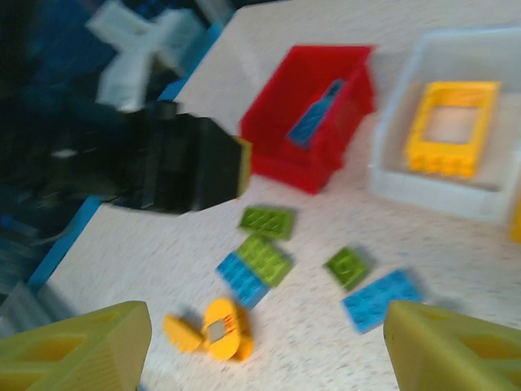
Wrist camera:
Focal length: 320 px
Suppose the image is rotated so its left edge becomes the top edge. Would the blue brick at (366, 305) be above or below the small green brick at (269, 264)? Answer: below
With x increasing toward the image's left edge, which of the blue brick at (366, 305) or the small green brick at (269, 264) has the larger x? Answer: the small green brick
